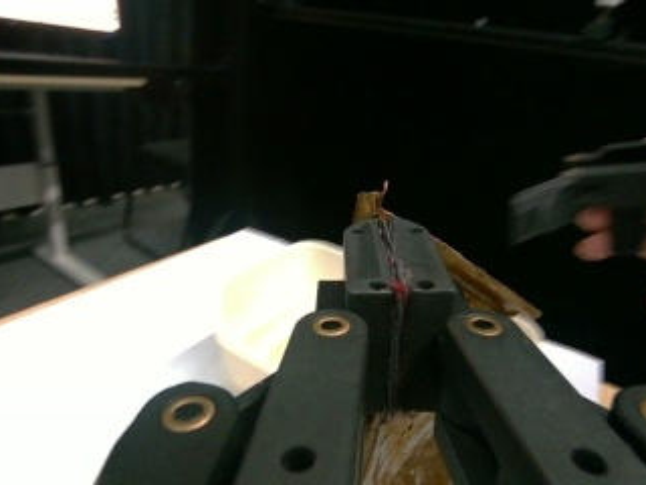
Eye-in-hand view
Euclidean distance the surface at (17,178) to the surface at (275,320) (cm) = 155
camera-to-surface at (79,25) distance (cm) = 134
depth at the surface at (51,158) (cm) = 151
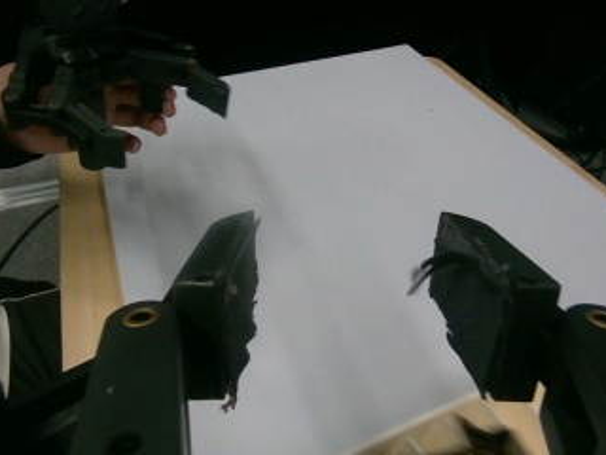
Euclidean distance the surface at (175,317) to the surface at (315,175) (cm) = 40
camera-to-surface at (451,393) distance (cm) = 30
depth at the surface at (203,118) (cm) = 53
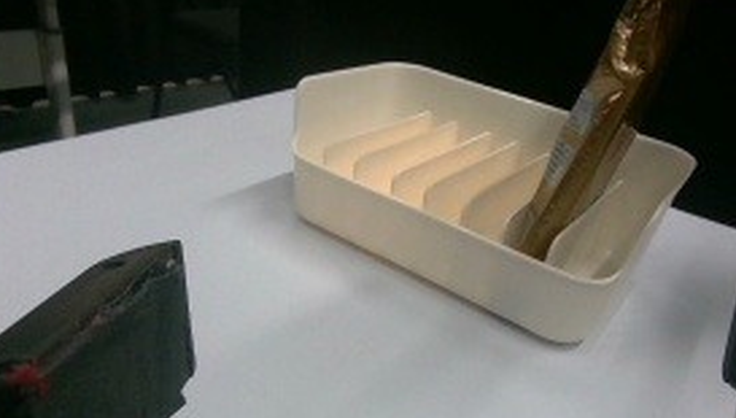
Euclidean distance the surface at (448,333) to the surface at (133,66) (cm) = 232
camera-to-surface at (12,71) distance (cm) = 161
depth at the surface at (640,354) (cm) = 32
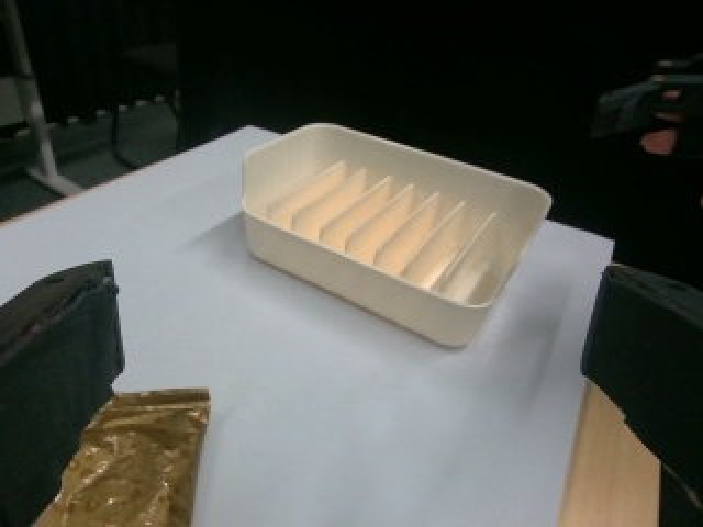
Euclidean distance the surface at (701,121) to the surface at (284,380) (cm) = 31
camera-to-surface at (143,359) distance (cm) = 32
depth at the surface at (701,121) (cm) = 31
